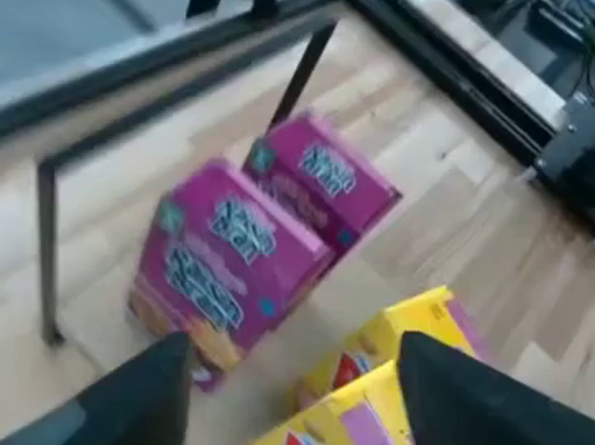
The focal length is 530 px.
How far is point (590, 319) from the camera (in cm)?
52.5
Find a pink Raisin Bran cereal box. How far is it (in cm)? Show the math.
Position in the image: (235, 260)
Edge pixels: (156, 209), (274, 326)
Apparent span = sqrt((274 - 156)^2 + (326 - 209)^2) = 166 px
Real span: about 7.4 cm
Depth = focal length * real span / apparent span = 530 * 7.4 / 166 = 23.6 cm
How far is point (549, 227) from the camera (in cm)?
57.6
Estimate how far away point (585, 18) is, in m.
2.37
